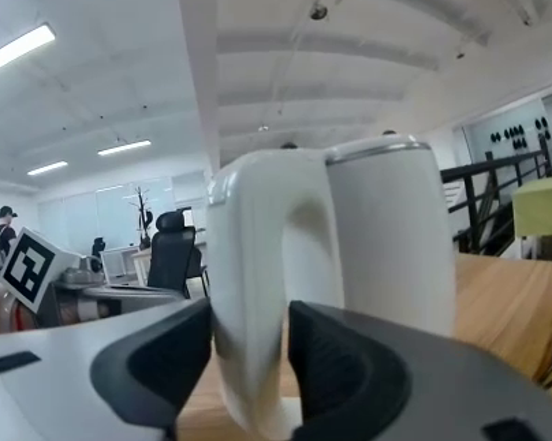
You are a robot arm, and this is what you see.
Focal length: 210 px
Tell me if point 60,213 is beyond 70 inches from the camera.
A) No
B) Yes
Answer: B) Yes
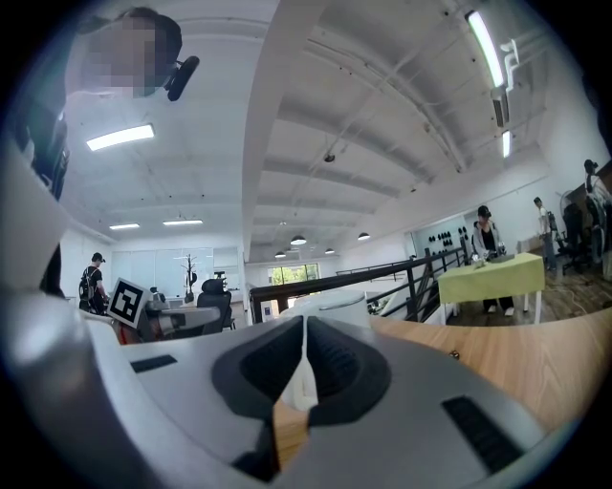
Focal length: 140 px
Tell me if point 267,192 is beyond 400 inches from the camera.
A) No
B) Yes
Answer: A) No
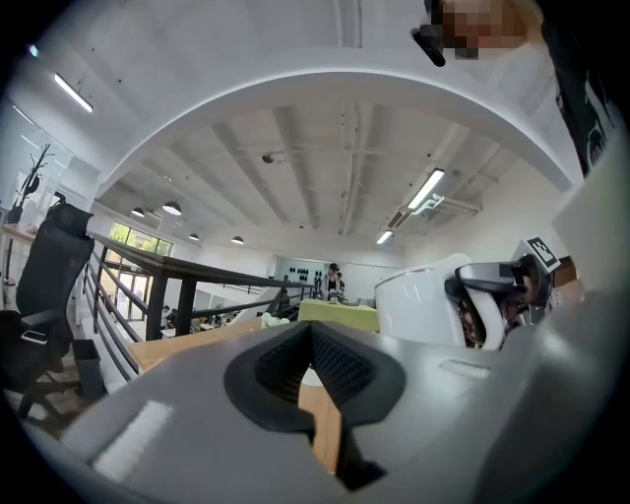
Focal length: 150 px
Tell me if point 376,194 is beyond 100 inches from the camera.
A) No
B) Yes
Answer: B) Yes
